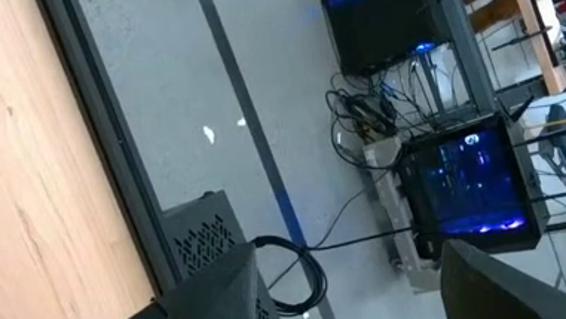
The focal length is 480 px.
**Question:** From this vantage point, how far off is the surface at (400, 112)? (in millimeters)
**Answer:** 2494 millimeters

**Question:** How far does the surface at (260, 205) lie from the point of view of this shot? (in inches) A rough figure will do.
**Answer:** 65 inches

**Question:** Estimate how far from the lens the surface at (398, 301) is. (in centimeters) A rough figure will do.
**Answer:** 214 centimeters

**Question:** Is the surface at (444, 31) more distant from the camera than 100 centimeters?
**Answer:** yep

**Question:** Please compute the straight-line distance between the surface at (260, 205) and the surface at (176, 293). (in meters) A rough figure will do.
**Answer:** 1.59 meters

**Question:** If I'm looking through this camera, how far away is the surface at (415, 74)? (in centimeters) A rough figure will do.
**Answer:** 254 centimeters

